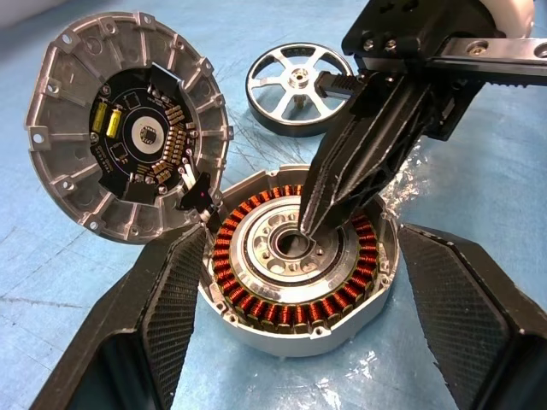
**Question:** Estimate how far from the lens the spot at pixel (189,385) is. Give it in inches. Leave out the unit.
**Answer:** 5.8

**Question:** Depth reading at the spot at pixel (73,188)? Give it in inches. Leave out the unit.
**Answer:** 4.4

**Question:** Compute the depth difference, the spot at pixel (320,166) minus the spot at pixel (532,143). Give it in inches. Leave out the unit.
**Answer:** -3.3

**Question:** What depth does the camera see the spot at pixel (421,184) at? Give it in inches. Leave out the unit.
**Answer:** 8.1

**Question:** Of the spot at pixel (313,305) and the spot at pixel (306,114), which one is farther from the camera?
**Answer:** spot at pixel (306,114)

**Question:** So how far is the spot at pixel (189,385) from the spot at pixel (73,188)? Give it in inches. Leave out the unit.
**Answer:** 3.8

